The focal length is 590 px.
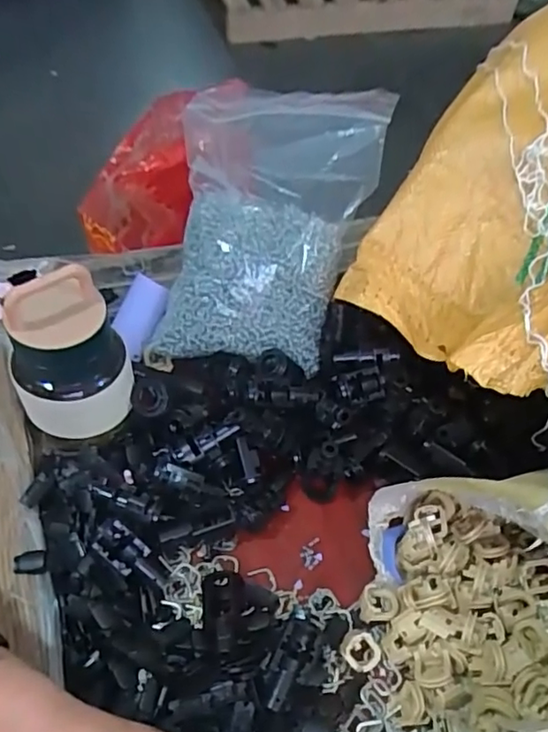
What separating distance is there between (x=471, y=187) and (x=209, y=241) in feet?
0.608

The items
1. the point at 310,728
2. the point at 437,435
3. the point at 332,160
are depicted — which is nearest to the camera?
the point at 310,728

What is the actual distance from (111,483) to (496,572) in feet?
0.856

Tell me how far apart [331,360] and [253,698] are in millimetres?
258

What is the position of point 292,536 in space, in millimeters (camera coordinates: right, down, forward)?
(13, 125, 404)

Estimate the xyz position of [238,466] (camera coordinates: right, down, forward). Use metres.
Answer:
(-0.025, 0.075, 0.408)

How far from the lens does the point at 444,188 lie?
1.432ft

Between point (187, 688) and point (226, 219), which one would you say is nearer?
point (187, 688)

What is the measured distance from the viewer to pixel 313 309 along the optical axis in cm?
46.1

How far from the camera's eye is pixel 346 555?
394 mm

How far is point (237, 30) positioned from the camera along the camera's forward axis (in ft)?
8.807

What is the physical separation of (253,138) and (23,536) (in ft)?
1.031

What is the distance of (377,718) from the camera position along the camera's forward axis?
0.322 metres

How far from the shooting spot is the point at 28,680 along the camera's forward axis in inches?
9.97

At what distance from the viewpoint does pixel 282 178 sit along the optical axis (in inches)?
18.90

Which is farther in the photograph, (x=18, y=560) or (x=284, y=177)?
(x=284, y=177)

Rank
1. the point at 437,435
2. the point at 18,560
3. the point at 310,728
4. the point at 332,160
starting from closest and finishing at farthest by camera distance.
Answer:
the point at 310,728 < the point at 18,560 < the point at 437,435 < the point at 332,160

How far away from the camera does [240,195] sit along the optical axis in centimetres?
46.0

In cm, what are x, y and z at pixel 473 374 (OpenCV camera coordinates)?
(11.9, 0.9, 35.4)

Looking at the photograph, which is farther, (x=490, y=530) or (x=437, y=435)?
(x=437, y=435)

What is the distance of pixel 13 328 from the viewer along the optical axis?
365 mm

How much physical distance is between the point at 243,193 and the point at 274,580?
0.278 m

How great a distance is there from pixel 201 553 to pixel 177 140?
1.958 feet
